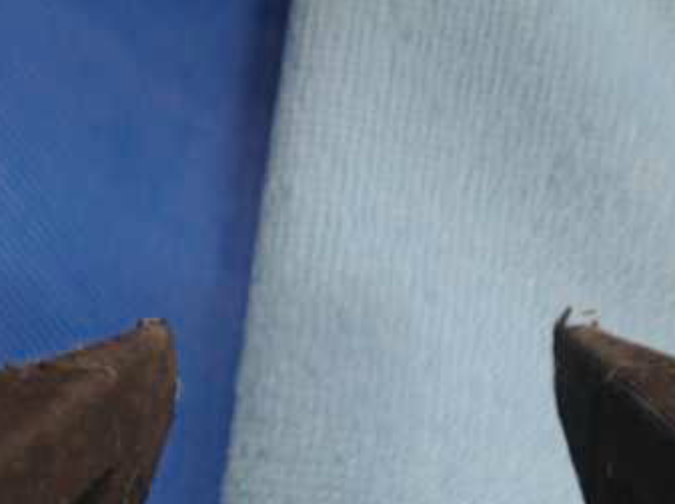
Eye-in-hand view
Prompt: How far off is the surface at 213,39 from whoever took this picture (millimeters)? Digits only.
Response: 226

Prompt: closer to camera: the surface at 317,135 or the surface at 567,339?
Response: surface at 567,339

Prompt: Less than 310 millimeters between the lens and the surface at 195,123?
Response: yes

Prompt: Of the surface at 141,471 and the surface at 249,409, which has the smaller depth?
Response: surface at 141,471

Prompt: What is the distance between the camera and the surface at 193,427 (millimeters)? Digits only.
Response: 208

